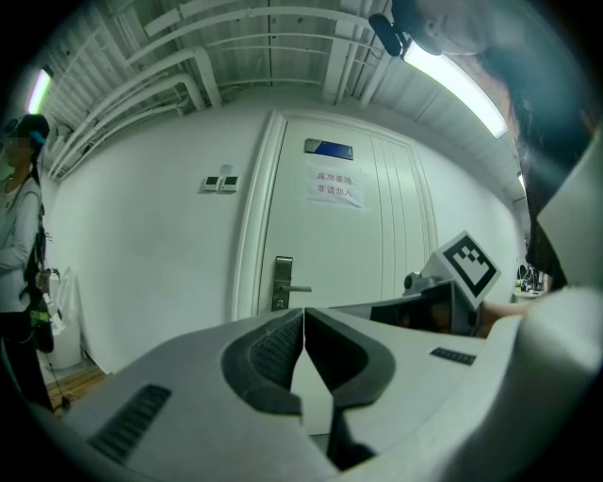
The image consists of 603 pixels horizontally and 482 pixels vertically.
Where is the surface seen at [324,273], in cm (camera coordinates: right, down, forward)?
(9.9, 15.0, 61.0)

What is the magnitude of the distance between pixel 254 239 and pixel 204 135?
808mm

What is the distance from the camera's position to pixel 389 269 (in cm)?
63.6

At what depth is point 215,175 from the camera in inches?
25.39

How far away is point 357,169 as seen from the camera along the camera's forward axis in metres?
0.716

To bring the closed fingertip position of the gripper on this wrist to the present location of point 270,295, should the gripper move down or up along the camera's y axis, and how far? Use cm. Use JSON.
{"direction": "down", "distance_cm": 18.4}

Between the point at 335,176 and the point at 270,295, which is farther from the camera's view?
the point at 335,176

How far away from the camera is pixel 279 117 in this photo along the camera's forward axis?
2.433 feet

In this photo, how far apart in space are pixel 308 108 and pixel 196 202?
0.942m

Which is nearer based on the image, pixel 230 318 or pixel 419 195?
pixel 230 318

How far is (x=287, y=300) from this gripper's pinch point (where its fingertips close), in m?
0.507

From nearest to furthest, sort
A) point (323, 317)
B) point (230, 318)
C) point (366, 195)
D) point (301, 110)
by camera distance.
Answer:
point (323, 317), point (230, 318), point (366, 195), point (301, 110)

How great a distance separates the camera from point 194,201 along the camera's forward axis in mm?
610

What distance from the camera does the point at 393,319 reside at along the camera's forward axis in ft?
0.325

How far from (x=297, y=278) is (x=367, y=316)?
50.1cm

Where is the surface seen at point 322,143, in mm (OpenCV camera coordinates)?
(120, -560, 731)

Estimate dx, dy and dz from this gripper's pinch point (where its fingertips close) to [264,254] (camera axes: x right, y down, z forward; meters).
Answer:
(-0.172, 0.012, 0.494)

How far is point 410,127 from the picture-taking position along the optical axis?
2.857 feet

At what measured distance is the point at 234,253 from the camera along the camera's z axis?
585 millimetres

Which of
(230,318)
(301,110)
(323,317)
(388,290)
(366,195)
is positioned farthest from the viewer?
(301,110)

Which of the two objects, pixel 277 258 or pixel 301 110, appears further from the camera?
pixel 301 110

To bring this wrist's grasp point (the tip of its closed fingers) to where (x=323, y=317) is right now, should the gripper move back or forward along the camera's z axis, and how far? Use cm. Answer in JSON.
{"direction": "back", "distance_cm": 2.2}

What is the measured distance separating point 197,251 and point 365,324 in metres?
0.719

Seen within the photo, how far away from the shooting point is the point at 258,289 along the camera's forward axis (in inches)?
22.71

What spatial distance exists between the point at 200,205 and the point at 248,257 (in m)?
0.372

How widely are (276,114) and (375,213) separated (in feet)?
2.873

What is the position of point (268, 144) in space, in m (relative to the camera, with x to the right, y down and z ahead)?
(-0.182, -0.525, 0.688)
